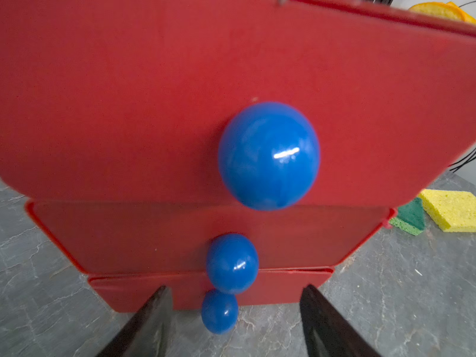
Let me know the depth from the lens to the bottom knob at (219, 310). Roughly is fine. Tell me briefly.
I'd say 6 inches.
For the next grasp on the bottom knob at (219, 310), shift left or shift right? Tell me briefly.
Left, I think.
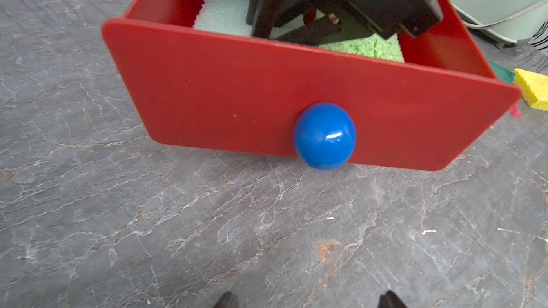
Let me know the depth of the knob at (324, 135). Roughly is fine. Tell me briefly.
I'd say 5 inches.
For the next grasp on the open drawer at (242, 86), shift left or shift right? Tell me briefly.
Left, I think.
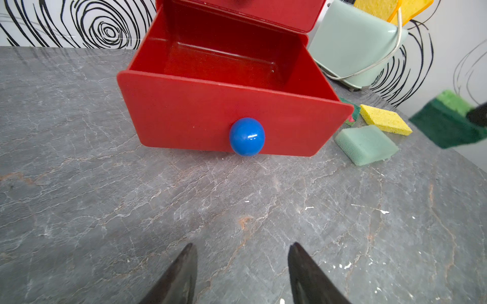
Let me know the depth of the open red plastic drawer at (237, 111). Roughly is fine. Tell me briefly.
I'd say 5 inches.
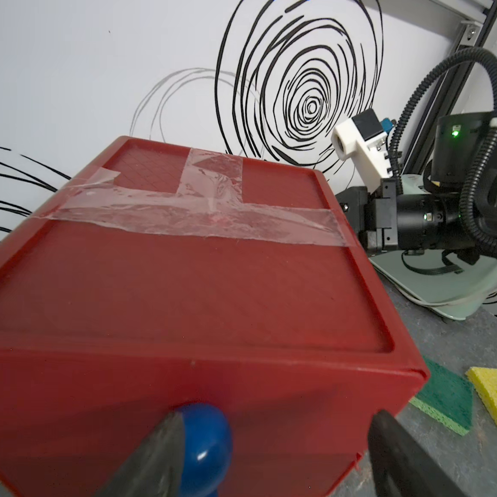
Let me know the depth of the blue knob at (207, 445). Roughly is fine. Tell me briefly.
I'd say 4 inches.
